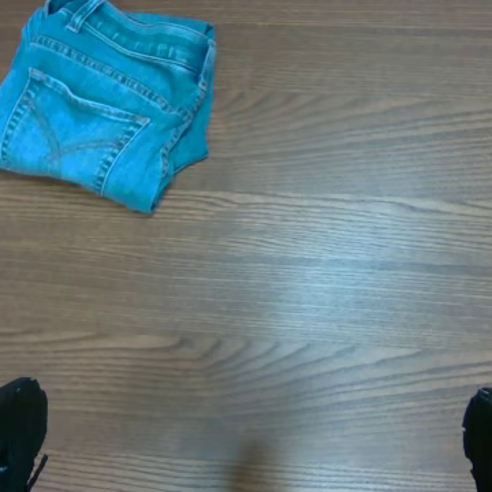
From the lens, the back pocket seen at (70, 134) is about 46 cm away.
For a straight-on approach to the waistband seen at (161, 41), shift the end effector 10 cm left and 6 cm up.
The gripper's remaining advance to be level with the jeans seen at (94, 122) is 40 cm.
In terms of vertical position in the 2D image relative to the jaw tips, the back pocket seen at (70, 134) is further up.
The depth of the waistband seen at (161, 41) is 45 cm.
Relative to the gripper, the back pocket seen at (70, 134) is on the left.
